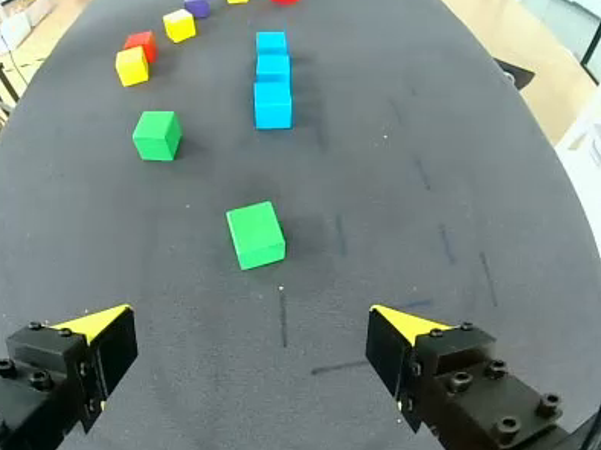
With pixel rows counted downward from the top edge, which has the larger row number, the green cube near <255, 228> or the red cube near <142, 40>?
The green cube

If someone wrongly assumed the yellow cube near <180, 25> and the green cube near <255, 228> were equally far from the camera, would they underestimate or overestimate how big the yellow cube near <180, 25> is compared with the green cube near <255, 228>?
Underestimate

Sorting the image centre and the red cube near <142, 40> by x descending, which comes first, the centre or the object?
The centre

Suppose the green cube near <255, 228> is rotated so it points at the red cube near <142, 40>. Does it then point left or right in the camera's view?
Left

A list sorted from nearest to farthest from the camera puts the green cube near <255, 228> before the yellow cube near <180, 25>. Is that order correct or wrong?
Correct

